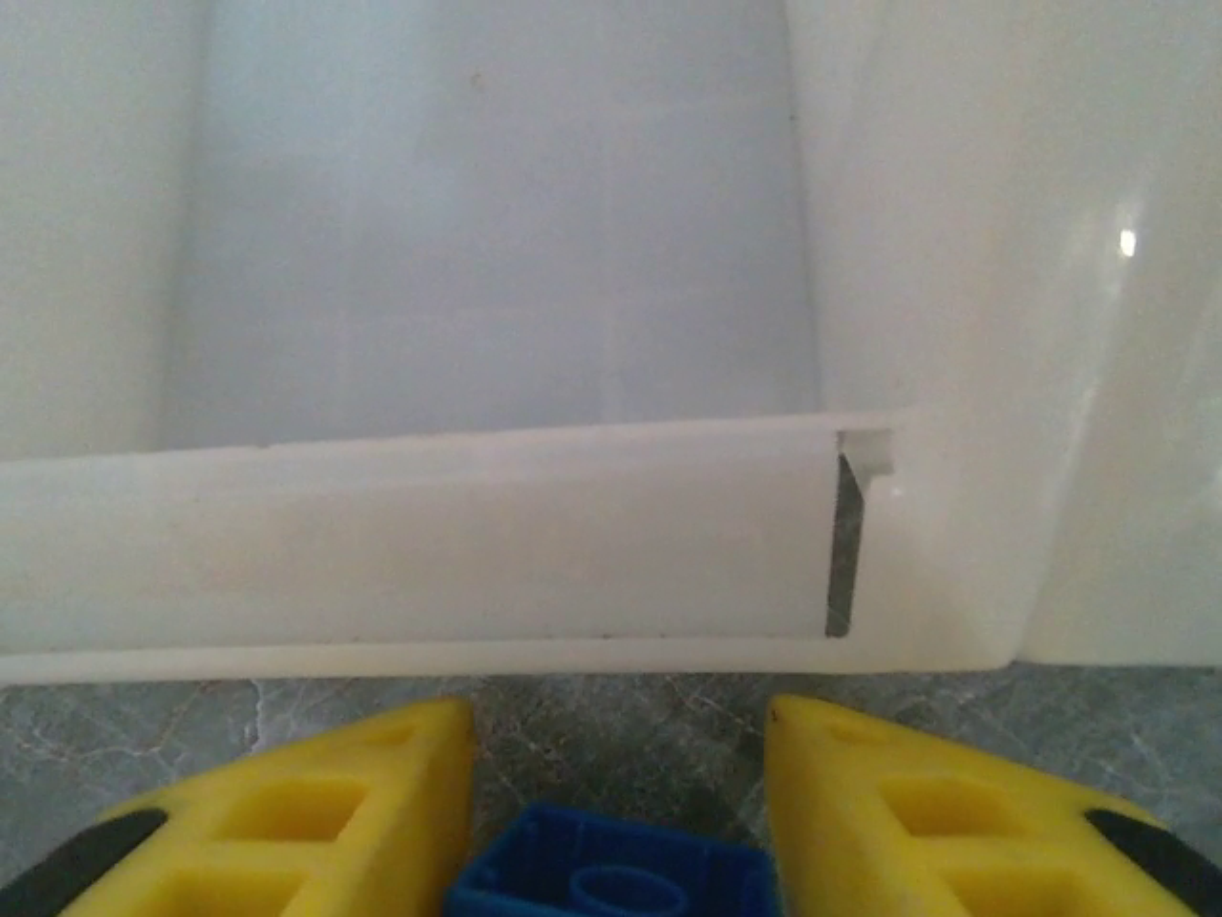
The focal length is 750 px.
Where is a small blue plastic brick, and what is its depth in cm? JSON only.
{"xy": [562, 860], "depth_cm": 8.6}
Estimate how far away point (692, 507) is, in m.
0.060
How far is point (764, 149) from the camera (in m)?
0.111
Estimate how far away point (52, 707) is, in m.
0.111
